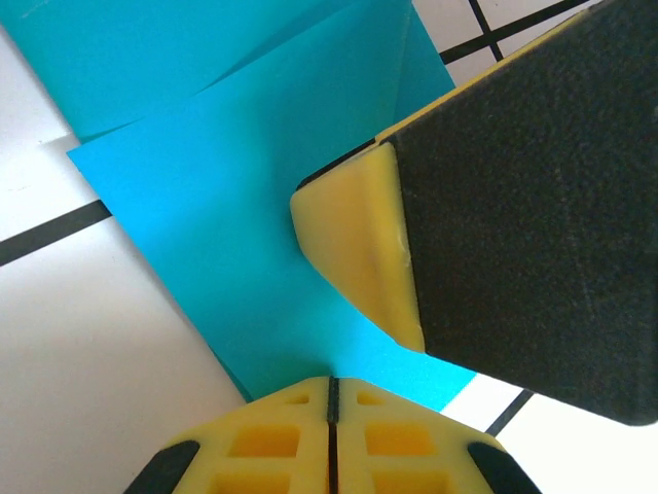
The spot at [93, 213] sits 7.9cm from the camera.
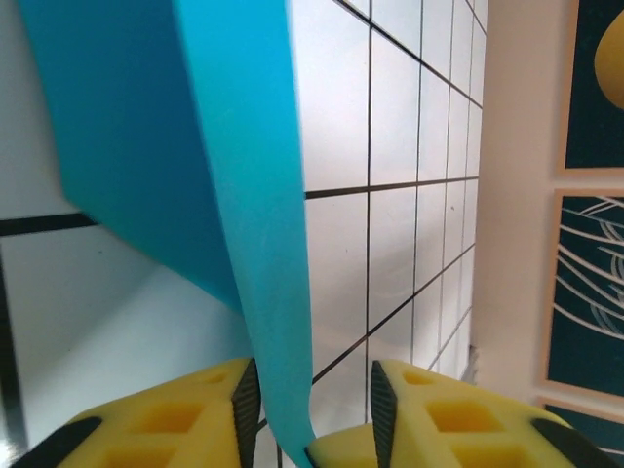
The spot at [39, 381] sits 9.5cm from the camera.
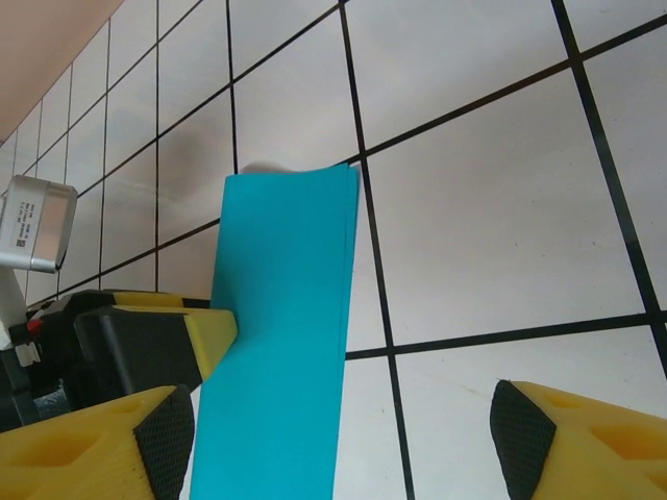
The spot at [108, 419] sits 7.4cm from the camera.
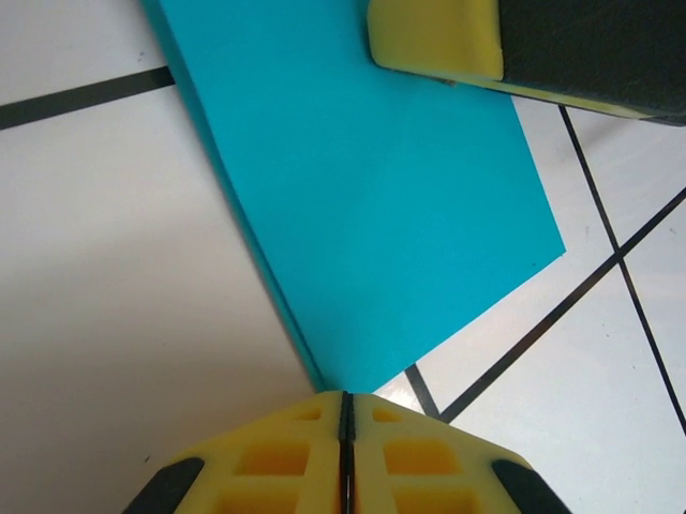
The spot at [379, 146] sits 10.8cm from the camera.
